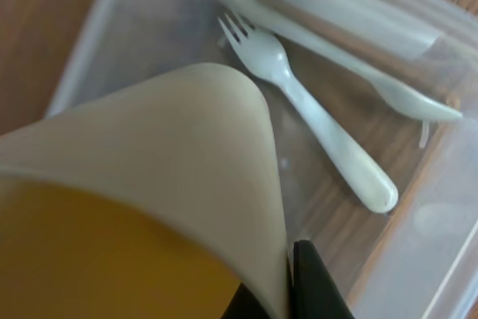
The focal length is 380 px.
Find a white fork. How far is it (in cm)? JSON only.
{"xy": [260, 51], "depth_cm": 23.7}
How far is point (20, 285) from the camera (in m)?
0.12
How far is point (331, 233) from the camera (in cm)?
25.2
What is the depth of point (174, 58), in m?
0.26
